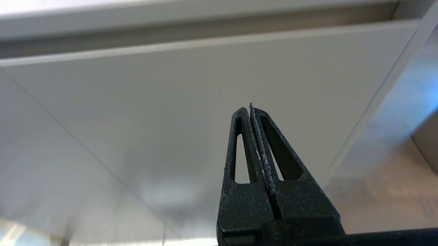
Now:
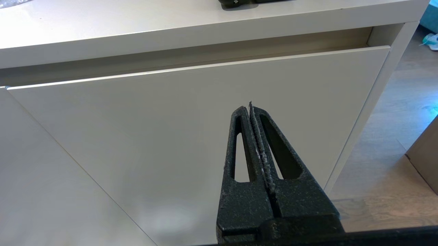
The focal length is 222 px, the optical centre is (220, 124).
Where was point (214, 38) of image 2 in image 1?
[220, 9]
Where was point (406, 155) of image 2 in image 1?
[411, 136]
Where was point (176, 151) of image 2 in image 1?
[177, 129]
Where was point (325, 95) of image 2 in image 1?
[338, 75]
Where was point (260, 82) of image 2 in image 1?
[269, 60]
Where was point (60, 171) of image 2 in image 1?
[61, 146]
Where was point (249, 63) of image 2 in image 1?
[257, 39]
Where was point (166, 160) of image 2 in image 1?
[168, 138]
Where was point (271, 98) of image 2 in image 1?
[279, 78]
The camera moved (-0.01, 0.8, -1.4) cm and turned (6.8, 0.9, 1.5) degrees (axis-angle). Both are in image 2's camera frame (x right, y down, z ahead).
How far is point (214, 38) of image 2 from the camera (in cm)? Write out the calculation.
Match in image 1: (220, 9)
Lens distortion: small
Without the rotation = (220, 9) rotated by (-6.8, -0.9, -1.5) degrees = (214, 41)
Shift in y = 41 - 38 = 3 px, too small to triangulate
Depth ≈ 23.4 cm
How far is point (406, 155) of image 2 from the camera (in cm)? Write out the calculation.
Match in image 1: (411, 136)
Lens distortion: small
Without the rotation = (411, 136) rotated by (-6.8, -0.9, -1.5) degrees = (408, 157)
Shift in x = 408 - 406 = 2 px, too small to triangulate
Depth ≈ 123.9 cm
